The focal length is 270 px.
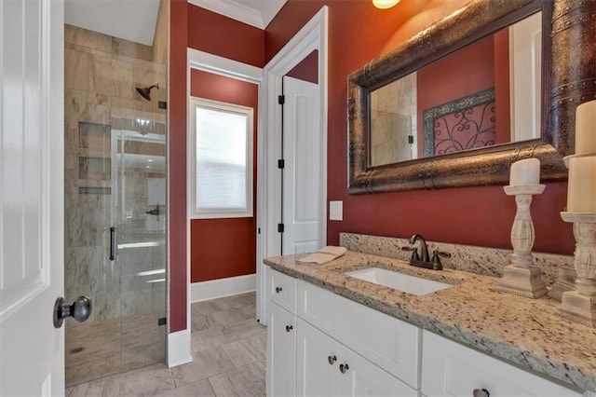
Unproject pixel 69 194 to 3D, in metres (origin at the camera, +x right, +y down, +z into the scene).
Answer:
(-1.83, -0.03, 2.20)

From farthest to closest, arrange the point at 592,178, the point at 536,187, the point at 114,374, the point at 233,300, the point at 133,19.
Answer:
the point at 233,300
the point at 133,19
the point at 114,374
the point at 536,187
the point at 592,178

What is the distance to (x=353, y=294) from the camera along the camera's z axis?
0.90m

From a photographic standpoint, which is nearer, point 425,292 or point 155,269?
point 425,292

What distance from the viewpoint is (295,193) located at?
2.72 meters

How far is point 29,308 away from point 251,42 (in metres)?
2.84

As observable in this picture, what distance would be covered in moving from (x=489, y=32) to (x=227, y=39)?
224 cm

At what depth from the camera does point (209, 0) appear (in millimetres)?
2484

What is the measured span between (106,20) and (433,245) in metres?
3.21

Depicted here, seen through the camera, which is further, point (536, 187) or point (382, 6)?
point (382, 6)

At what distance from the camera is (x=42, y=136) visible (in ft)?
1.88

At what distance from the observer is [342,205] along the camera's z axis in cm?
177

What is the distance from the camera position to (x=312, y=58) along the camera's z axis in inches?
112

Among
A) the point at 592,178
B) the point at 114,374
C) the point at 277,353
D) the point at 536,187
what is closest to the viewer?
the point at 592,178

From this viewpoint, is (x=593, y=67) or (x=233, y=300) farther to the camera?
(x=233, y=300)

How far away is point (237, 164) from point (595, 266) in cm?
334

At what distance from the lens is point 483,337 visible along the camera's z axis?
57 cm

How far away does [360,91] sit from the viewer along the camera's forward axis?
63.6 inches

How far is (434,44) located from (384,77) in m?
0.30

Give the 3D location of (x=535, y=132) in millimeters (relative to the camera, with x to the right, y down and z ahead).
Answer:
(809, -224, 937)

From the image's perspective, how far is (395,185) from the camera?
1.39 meters

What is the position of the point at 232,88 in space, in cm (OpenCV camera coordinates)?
(-84, -140, 351)

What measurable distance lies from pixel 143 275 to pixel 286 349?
5.38ft
